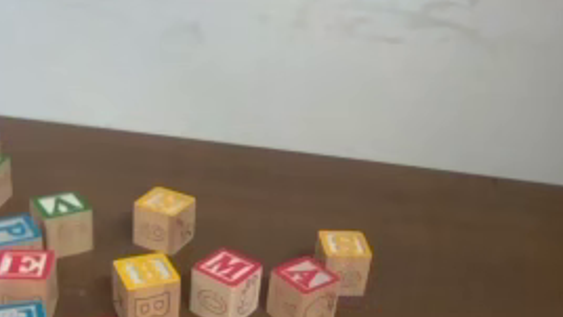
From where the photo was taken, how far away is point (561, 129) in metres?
0.618

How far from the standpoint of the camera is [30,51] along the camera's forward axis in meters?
0.607

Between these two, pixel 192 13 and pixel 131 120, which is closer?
pixel 192 13

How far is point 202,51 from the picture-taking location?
0.601 meters

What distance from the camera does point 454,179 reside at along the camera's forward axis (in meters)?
0.625

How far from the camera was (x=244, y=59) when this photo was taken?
60.3cm

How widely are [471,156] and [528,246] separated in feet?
0.424

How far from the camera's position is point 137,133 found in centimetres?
63.2

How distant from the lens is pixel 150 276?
378 mm

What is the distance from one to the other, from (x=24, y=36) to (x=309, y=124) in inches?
10.14

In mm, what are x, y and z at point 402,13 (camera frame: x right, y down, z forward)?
(102, -120, 580)

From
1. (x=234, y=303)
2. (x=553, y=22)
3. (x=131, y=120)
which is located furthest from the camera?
(x=131, y=120)

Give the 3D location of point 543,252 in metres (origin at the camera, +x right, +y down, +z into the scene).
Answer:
(0.204, 0.074, 0.518)

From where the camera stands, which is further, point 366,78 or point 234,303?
point 366,78

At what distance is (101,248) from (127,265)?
2.97 inches

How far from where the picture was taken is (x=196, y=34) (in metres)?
0.595

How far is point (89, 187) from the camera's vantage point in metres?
0.527

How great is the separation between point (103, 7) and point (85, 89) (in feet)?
0.250

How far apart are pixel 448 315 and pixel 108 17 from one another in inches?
14.66

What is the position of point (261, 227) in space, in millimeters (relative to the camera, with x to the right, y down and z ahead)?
(-14, 52, 504)

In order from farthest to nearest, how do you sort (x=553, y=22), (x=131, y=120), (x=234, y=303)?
(x=131, y=120), (x=553, y=22), (x=234, y=303)

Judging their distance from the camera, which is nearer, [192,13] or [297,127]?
[192,13]

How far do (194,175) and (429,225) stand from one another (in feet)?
0.644
